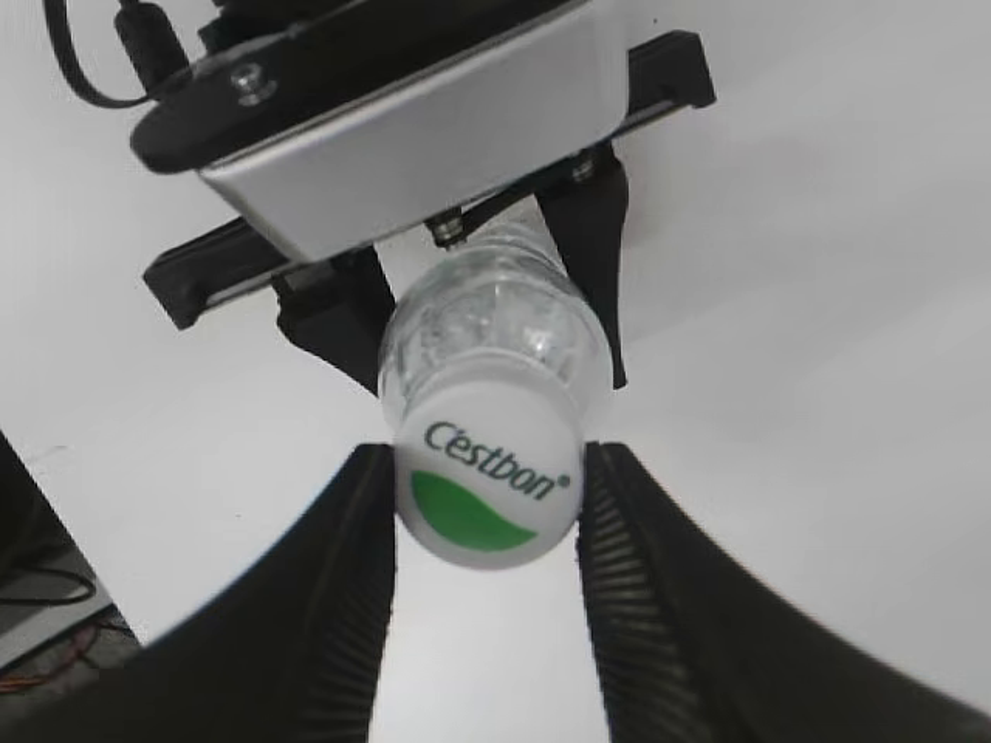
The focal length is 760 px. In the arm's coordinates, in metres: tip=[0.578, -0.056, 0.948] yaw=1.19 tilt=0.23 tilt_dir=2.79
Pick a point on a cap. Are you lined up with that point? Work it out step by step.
Cap: at (483, 496)
Spot straight below the gripper: (492, 502)
Error right in the image ≈ -0.001 m
Error up in the image ≈ 0.003 m
Image right, in the arm's axes = (cos(yaw), sin(yaw)) = (cos(1.19), sin(1.19)) = (0.372, 0.928)
Image up, in the arm's axes = (-sin(yaw), cos(yaw)) = (-0.928, 0.372)
Move = error right · image right + error up · image up = -0.001 · (0.372, 0.928) + 0.003 · (-0.928, 0.372) = (-0.003, 0.000) m
New position = tip + move = (0.578, -0.056) + (-0.003, 0.000) = (0.575, -0.056) m
Distance to move = √((-0.003)² + 0.000²) = 0.003 m
Lined up (within 0.02 m)? 0.003 < 0.02, so yes
